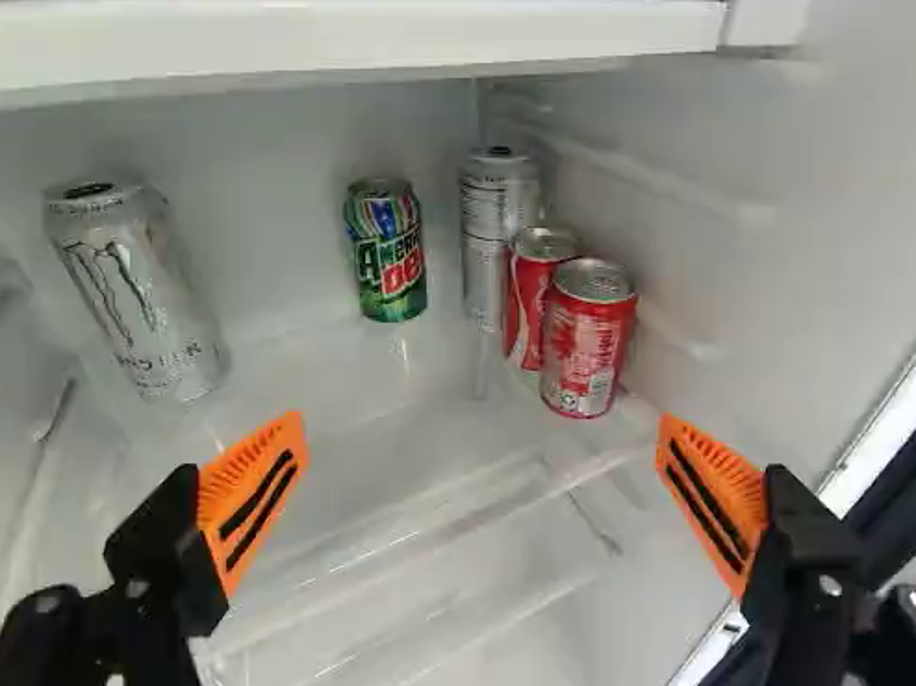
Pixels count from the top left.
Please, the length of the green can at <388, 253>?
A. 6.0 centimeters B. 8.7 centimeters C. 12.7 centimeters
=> C
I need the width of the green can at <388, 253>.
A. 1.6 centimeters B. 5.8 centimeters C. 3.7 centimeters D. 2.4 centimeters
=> B
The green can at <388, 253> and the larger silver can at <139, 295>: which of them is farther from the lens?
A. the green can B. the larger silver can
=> A
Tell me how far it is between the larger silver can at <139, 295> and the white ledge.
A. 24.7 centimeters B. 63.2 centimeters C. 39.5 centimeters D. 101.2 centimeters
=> A
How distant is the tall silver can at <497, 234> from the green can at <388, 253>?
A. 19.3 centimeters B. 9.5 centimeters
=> B
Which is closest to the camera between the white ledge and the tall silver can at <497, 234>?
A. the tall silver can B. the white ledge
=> B
